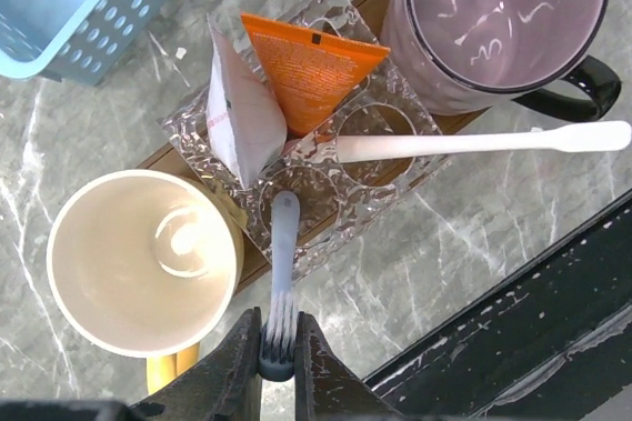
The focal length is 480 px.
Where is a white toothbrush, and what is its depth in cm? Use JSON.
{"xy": [603, 136], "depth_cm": 15.6}
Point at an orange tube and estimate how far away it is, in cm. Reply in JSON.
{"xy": [316, 63], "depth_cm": 16.5}
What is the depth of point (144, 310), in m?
0.242
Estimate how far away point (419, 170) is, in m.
0.223
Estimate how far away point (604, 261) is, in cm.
34.2
